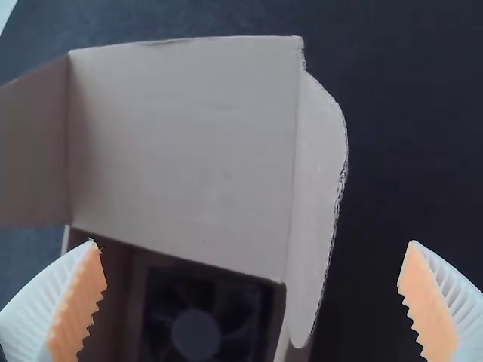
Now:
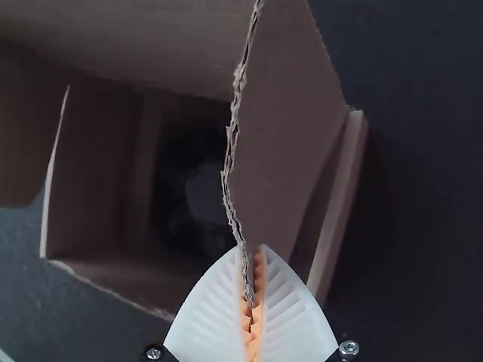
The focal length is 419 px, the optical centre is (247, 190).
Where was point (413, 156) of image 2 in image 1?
[368, 299]
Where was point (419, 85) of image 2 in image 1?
[377, 235]
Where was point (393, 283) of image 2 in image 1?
out of view
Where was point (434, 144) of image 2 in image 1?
[387, 288]
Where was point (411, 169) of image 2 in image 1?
[365, 310]
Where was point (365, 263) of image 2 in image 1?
out of view
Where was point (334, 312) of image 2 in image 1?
out of view
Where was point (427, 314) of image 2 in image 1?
out of view
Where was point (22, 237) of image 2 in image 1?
hidden
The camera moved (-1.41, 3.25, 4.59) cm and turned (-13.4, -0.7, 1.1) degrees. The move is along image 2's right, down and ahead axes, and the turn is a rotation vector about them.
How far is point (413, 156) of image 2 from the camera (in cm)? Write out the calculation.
Match in image 1: (368, 299)
Lens distortion: too large to triangulate
Estimated depth ≈ 25.0 cm
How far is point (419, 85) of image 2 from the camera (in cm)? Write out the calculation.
Match in image 1: (377, 235)
Lens distortion: too large to triangulate
Estimated depth ≈ 24.6 cm
